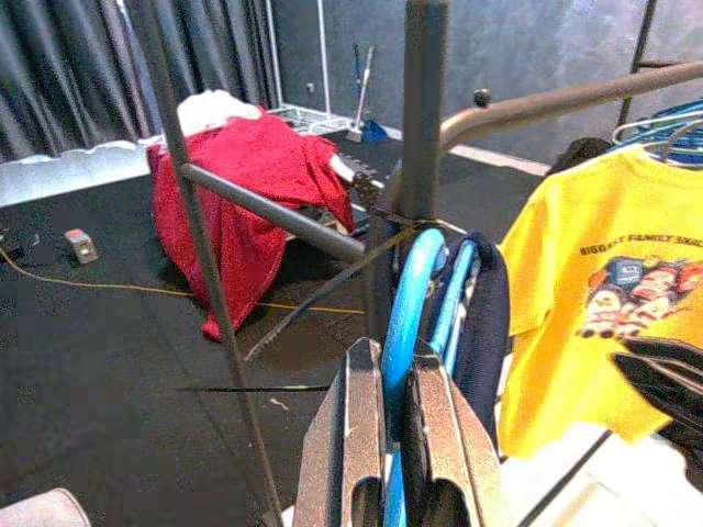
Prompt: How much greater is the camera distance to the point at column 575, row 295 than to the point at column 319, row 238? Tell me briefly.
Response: That's about 13.1 inches.

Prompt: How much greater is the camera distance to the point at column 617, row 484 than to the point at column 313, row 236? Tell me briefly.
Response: That's about 27.8 inches.

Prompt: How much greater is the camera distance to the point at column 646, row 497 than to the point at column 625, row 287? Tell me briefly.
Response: That's about 15.5 inches.

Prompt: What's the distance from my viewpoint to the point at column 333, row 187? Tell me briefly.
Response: The camera is 56.7 inches from the point at column 333, row 187.

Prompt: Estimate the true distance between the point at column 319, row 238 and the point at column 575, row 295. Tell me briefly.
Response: The distance is about 19.2 inches.

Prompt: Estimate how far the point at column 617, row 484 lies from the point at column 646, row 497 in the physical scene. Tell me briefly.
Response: Just about 2.3 inches.

